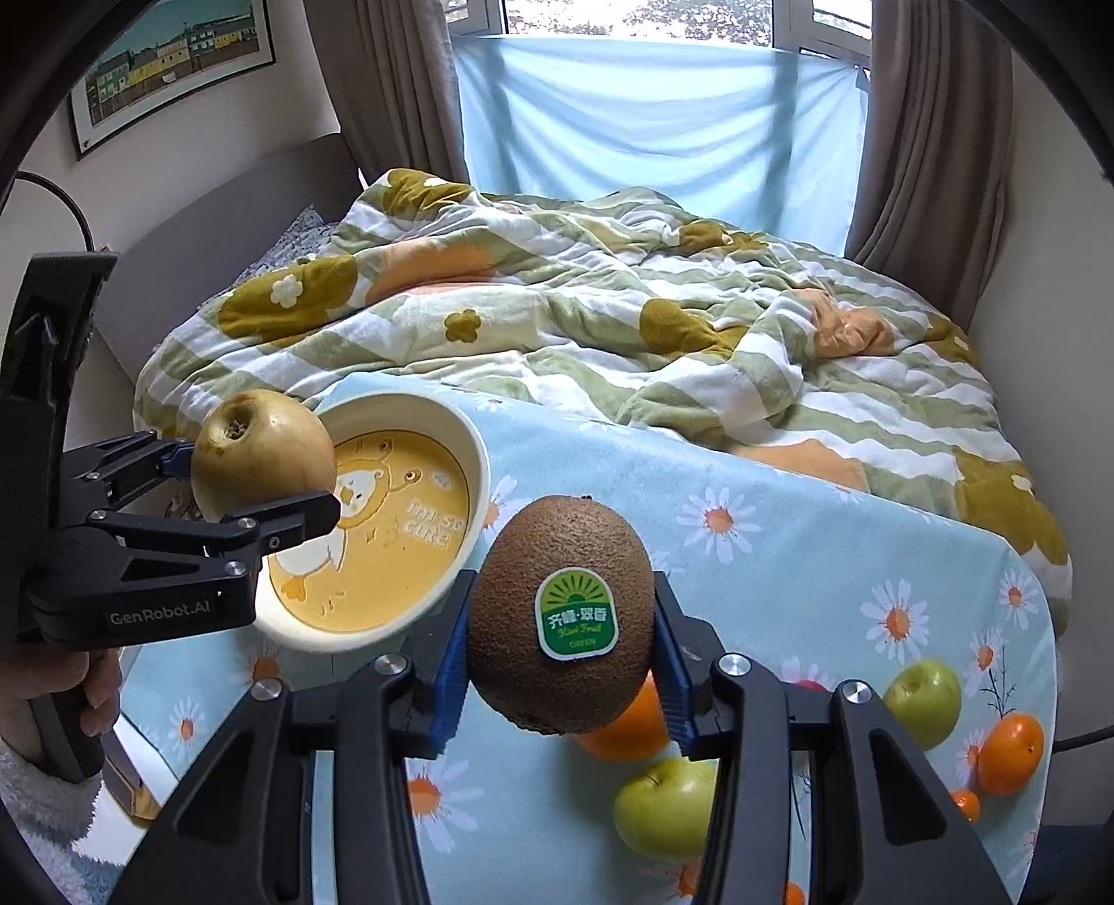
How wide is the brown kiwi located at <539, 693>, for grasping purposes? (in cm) Maybe 4.4 cm.
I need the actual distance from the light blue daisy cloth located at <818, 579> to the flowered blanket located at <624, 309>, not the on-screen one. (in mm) Straight line: 538 mm.
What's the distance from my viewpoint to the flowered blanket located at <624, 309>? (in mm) I'd estimate 646 mm.
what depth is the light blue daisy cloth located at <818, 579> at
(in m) About 0.228 m from the camera.
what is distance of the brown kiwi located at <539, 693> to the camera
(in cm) 8.6 cm from the camera.
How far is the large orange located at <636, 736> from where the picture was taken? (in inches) The depth is 6.1 in.
